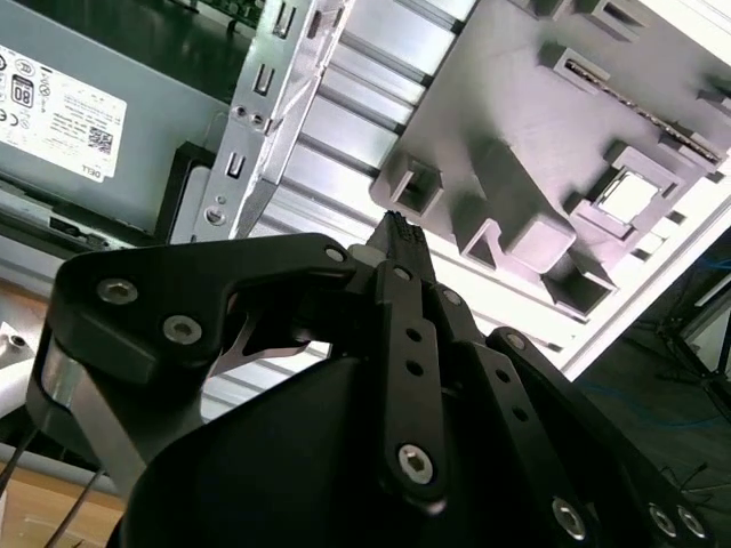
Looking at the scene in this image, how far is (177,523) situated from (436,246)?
14.17 inches

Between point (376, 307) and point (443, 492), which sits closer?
point (443, 492)

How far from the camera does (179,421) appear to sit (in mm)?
72

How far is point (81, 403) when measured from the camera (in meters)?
0.074

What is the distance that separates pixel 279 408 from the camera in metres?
0.072

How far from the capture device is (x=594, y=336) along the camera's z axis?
0.442 m

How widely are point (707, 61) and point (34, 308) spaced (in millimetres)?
604

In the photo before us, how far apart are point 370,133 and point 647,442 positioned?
1.960m

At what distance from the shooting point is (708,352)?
1317 mm

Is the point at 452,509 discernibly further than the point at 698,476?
No

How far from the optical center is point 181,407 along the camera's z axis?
74mm

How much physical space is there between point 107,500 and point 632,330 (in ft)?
4.727

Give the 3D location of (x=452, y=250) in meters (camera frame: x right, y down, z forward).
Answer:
(0.078, -0.018, 0.399)

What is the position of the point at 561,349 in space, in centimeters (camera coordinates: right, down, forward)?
(19.8, 7.9, 45.2)

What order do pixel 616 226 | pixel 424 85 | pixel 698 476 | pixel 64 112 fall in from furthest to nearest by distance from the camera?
pixel 698 476, pixel 616 226, pixel 424 85, pixel 64 112

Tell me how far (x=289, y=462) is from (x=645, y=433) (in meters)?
2.090

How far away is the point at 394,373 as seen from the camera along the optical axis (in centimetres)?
8.0

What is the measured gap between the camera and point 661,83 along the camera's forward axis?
31.3 centimetres

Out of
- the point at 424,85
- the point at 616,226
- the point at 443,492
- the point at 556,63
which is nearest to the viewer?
the point at 443,492

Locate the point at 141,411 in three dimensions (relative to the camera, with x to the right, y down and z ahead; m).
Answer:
(-0.035, 0.022, 0.070)

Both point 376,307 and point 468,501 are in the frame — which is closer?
point 468,501

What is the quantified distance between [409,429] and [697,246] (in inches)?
16.58

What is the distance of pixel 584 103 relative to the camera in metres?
0.322
